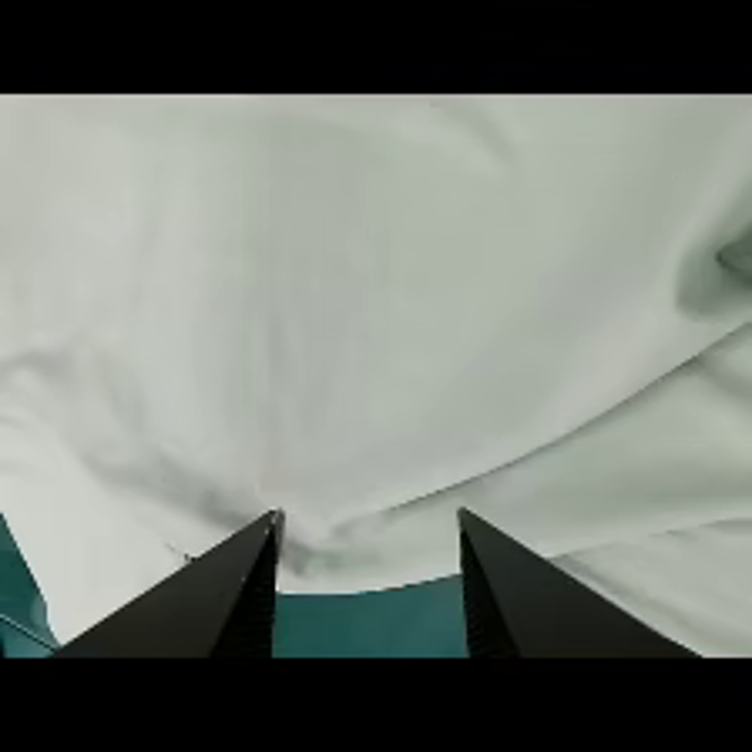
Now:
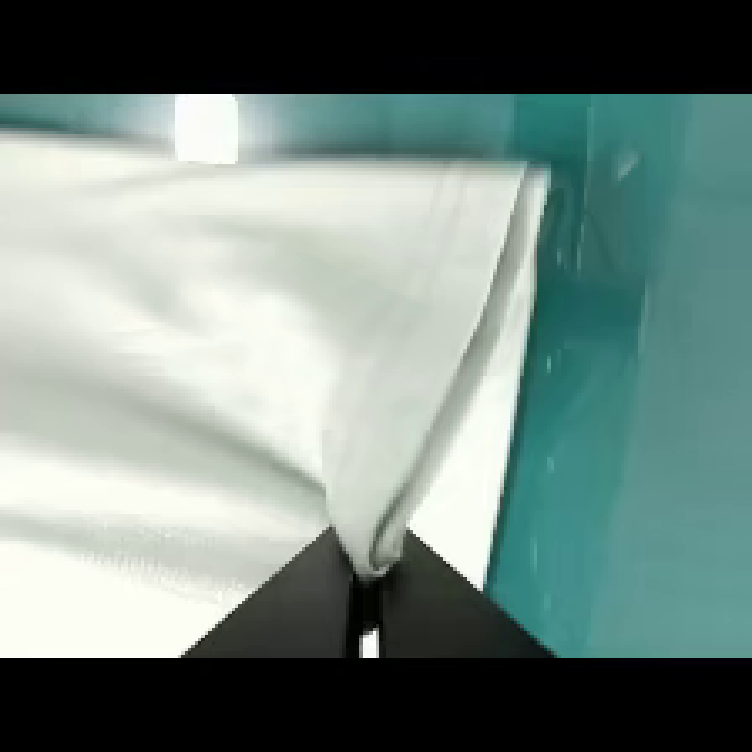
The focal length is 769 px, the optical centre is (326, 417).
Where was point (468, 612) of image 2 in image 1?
on the gripper
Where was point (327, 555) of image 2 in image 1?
on the gripper
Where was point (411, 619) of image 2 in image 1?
on the gripper
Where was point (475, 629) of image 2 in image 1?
on the gripper
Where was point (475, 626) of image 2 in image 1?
on the gripper
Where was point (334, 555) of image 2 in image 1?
on the gripper
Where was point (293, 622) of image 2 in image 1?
on the gripper
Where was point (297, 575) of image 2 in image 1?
on the gripper
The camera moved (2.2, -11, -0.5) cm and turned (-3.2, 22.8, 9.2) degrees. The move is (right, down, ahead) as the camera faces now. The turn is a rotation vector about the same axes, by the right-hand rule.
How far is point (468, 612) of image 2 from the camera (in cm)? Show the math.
In image 1: it moves with the camera, so can't triangulate
Estimated depth ≈ 11.8 cm
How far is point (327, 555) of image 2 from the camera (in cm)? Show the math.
In image 1: it moves with the camera, so can't triangulate
Estimated depth ≈ 14.0 cm
